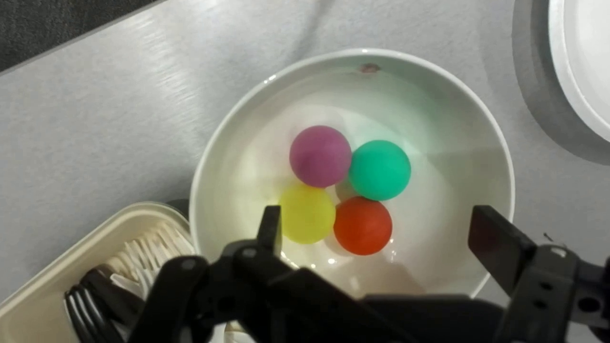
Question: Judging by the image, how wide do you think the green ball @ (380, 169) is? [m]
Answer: 0.037 m

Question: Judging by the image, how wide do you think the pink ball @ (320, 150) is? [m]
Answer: 0.038 m

